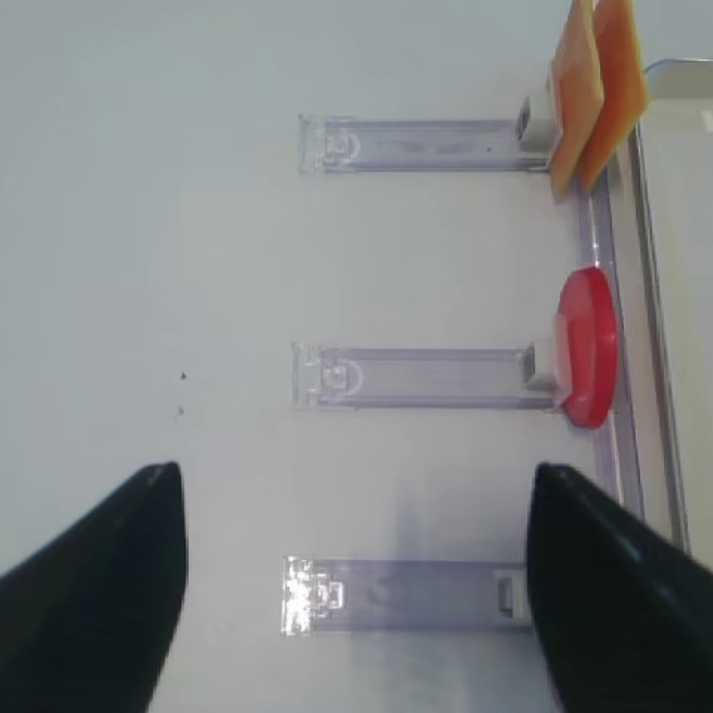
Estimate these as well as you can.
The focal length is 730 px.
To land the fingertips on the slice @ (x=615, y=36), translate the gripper 139 mm to the right, 71 mm up and 306 mm forward.
